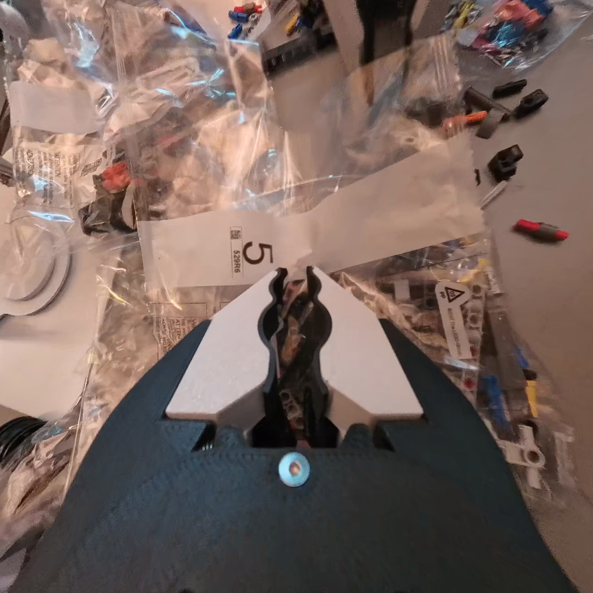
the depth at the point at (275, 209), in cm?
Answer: 17.3
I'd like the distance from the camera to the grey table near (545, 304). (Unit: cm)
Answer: 13.6
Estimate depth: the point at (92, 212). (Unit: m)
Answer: 0.182
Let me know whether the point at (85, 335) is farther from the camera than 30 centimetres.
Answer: No.
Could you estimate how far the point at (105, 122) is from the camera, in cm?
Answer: 18.5
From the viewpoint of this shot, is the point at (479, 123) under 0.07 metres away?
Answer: No.
